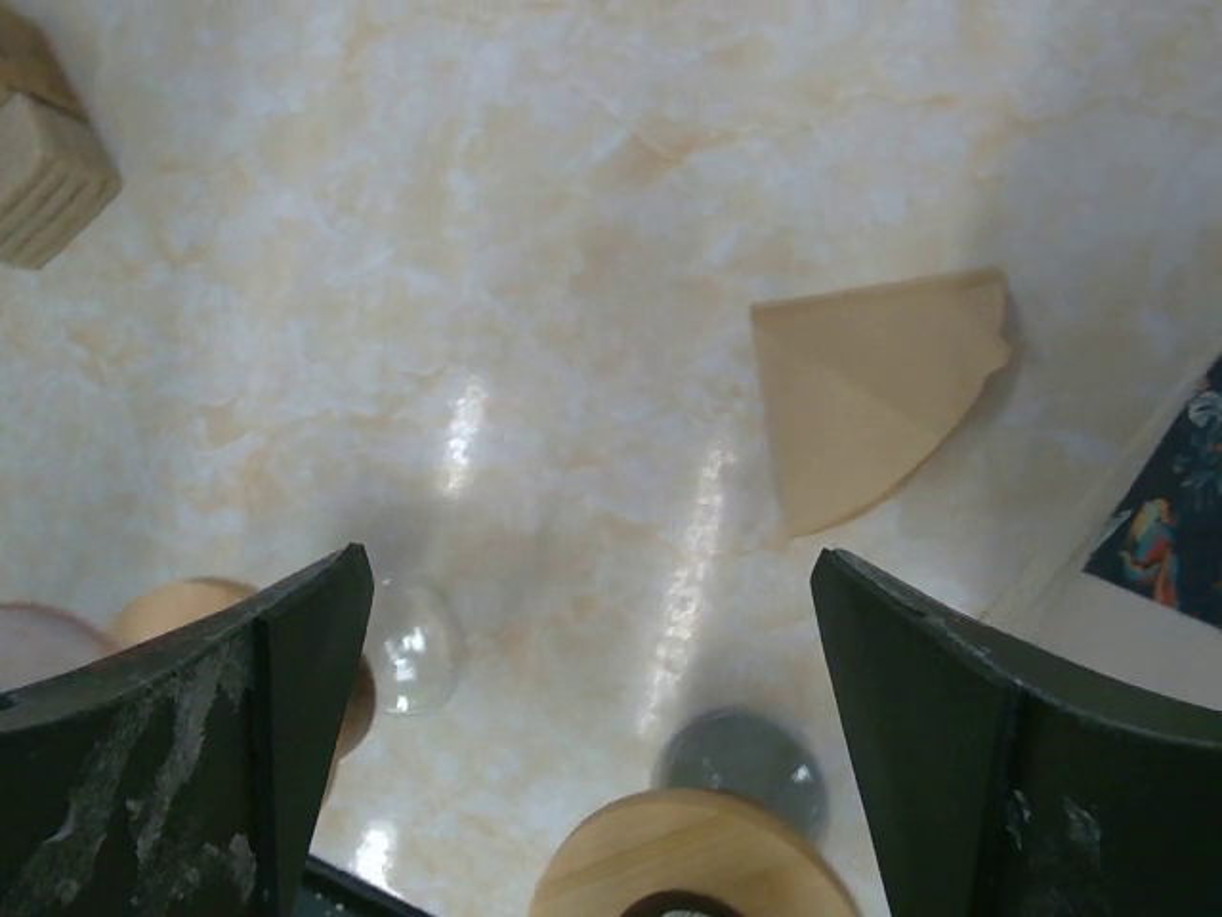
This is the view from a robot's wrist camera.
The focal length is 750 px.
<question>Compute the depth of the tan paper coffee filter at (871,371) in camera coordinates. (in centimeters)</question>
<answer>34.2</answer>
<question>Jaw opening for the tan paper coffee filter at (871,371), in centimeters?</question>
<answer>9.5</answer>
